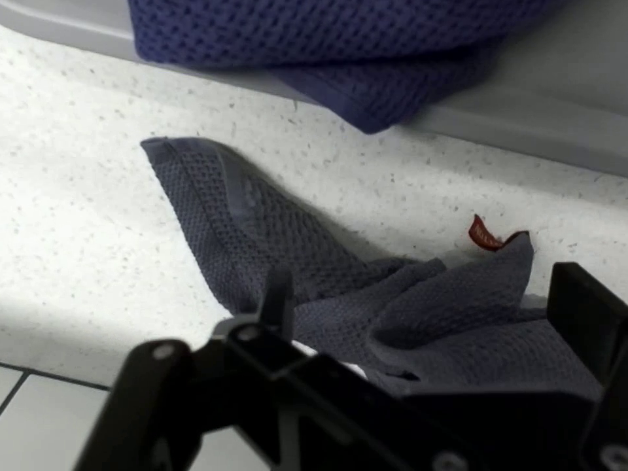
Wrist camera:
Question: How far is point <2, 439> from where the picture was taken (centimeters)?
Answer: 34.3 cm.

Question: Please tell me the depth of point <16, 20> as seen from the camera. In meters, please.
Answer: 0.194 m.

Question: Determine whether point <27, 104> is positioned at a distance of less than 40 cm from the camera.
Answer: Yes.

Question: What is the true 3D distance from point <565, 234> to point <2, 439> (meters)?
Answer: 0.388 m.

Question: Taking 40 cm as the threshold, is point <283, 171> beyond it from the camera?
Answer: No.

